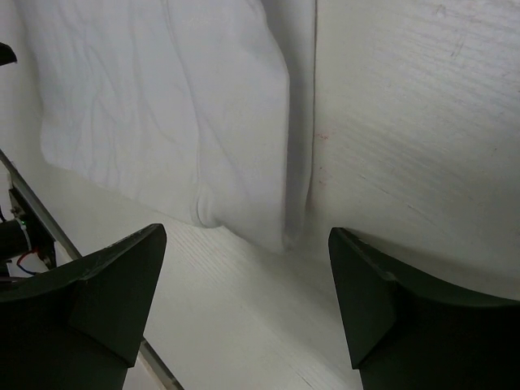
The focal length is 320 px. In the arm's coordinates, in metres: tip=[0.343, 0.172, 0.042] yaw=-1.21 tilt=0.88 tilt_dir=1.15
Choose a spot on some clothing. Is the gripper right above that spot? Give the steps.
Clothing: pixel (162, 106)
Spot straight below the gripper: (266, 226)
Offset right in the image: about -0.097 m
Offset up in the image: about 0.056 m
Image right, in the arm's axes = (cos(yaw), sin(yaw)) = (cos(-1.21), sin(-1.21)) = (0.353, -0.936)
Image up, in the arm's axes = (-sin(yaw), cos(yaw)) = (0.936, 0.353)
Move = offset right * image right + offset up * image up = -0.097 * (0.353, -0.936) + 0.056 * (0.936, 0.353) = (0.018, 0.111) m
Goal = tip + move = (0.343, 0.172) + (0.018, 0.111) = (0.361, 0.283) m
Distance to move = sqrt(0.018^2 + 0.111^2) = 0.112 m
Lined up (within 0.02 m)? 0.112 >= 0.02, so no
